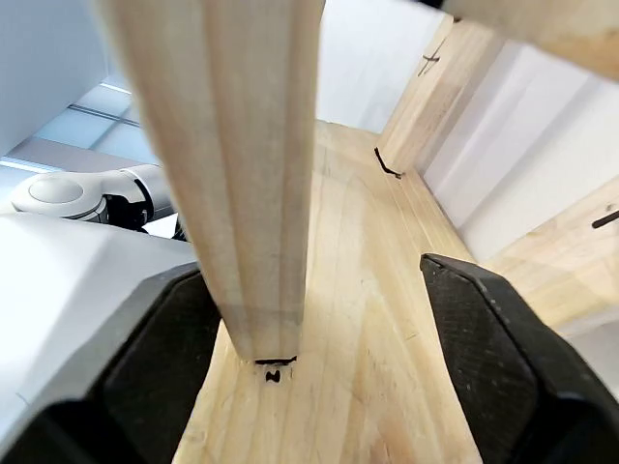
Prompt: Estimate depth: the leg at (x=255, y=194). Measure in cm. Leave out the unit.
Response: 6.0

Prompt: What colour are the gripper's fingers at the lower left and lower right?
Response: The gripper's fingers are black.

Prompt: Depth-wise, which is further back, the point at (x=577, y=441) or the point at (x=150, y=212)?
Response: point at (x=150, y=212)

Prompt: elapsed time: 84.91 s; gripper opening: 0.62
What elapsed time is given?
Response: The elapsed time given is 84.91 s.

Prompt: Find the distance between the point at (x=118, y=22) and the camera. Measure in cm. Leave out the unit.
Response: 3.9

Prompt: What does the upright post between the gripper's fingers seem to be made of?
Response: It seems to be made of pale wood.

Prompt: Next: the point at (x=112, y=183) or the point at (x=241, y=217), which is closer to the camera?
Response: point at (x=241, y=217)

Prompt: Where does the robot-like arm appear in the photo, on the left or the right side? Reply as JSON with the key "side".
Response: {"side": "left"}

